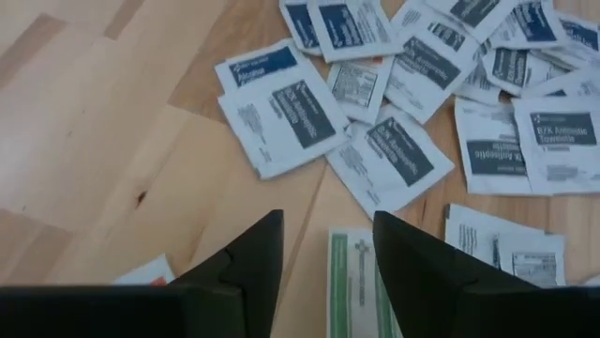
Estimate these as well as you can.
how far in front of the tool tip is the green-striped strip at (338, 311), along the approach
approximately 8 millimetres
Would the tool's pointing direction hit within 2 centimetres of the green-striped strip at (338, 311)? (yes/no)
no
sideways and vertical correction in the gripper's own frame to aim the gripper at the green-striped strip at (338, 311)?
right: 6 millimetres, down: 50 millimetres
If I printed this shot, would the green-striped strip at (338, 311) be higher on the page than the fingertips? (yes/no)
no
